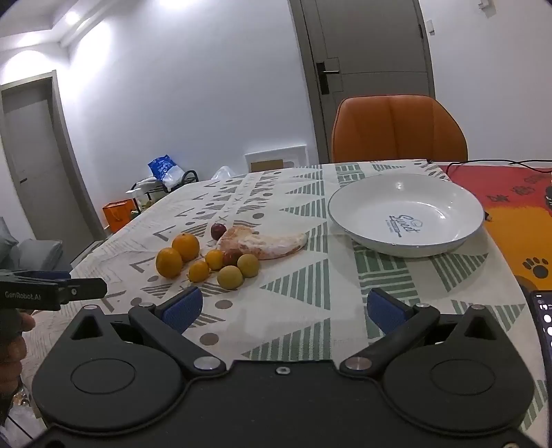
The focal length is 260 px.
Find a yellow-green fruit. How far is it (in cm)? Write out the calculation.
Position in the image: (248, 263)
Endpoints: (242, 255), (256, 275)
Span in the image = sqrt((256 - 242)**2 + (275 - 255)**2) = 24 px
Real span ~ 2.9 cm
Distance = focal length * real span / span in the image = 260 * 2.9 / 24 = 31.4 cm
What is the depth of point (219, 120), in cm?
179.9
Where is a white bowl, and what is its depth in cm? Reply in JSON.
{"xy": [405, 215], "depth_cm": 33.8}
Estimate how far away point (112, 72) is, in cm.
166.8
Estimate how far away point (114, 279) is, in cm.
32.8
